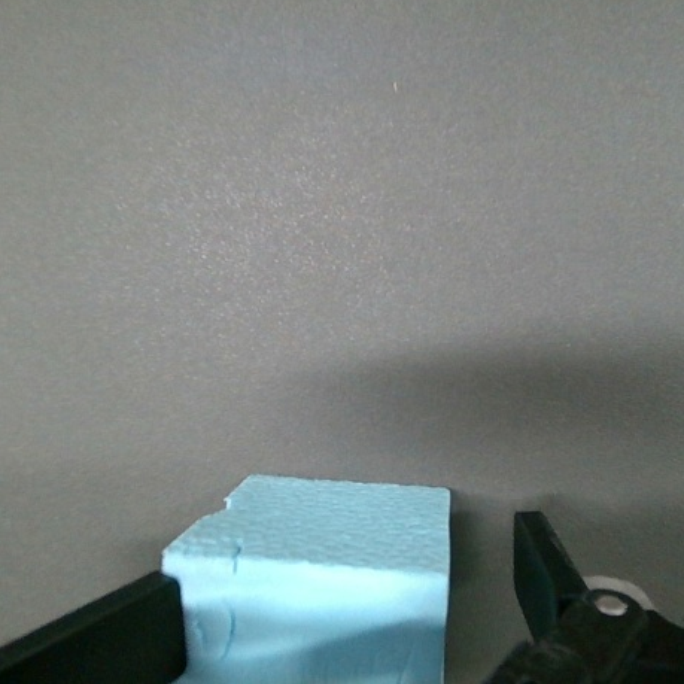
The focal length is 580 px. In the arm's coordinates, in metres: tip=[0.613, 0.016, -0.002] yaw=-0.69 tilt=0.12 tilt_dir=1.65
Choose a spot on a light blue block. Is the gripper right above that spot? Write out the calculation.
Light blue block: at (315, 583)
Spot straight below the gripper: (348, 551)
Gap right in the image ≈ 0.000 m
Gap up in the image ≈ 0.011 m (measured parallel to the ground, though from here the point appears below the landing spot)
Image right, in the arm's axes = (cos(yaw), sin(yaw)) = (cos(-0.69), sin(-0.69)) = (0.771, -0.637)
Image up, in the arm's axes = (-sin(yaw), cos(yaw)) = (0.637, 0.771)
Move = gap right × image right + gap up × image up = 0.000 × (0.771, -0.637) + 0.011 × (0.637, 0.771) = (0.007, 0.008) m
Goal = tip + move = (0.613, 0.016) + (0.007, 0.008) = (0.620, 0.024) m
Length of the move = √(0.007² + 0.008²) = 0.011 m
Lined up (within 0.02 m)? 0.011 < 0.02, so yes
